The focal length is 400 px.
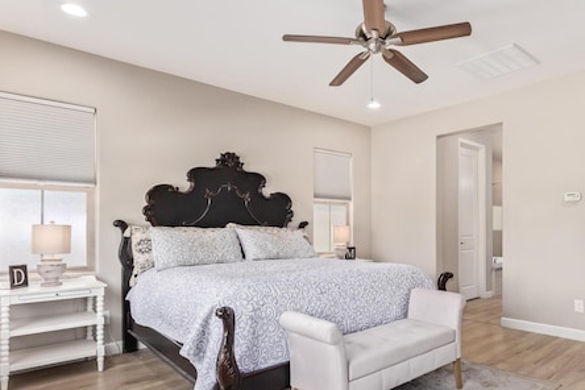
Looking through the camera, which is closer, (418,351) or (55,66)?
(418,351)

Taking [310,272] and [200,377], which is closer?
[200,377]

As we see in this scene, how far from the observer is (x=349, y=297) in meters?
2.75

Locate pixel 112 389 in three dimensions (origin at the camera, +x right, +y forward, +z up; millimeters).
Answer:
(-1303, 3010, -1434)

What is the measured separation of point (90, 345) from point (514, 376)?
345 centimetres

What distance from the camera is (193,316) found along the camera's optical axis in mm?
2612

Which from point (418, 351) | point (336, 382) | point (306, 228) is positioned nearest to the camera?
point (336, 382)

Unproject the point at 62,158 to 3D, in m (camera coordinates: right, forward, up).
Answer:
(-1.99, 3.85, 0.30)

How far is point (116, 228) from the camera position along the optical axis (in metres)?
4.01

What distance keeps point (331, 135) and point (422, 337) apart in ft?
12.4

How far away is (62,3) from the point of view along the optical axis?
320 cm

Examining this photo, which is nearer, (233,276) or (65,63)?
(233,276)

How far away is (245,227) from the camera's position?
14.9ft

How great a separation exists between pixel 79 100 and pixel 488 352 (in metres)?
4.41

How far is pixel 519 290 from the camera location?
13.8 ft

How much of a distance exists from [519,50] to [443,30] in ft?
5.00

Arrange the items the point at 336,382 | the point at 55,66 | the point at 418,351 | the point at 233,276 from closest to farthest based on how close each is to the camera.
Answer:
the point at 336,382, the point at 418,351, the point at 233,276, the point at 55,66

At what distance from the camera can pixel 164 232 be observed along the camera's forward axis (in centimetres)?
381

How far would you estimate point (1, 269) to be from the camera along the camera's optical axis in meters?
3.57

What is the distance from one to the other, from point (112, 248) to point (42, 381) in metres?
1.21

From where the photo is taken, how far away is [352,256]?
16.6 ft

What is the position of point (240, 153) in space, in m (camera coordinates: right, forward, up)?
(-0.59, 4.89, 0.47)

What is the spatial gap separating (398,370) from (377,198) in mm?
4001
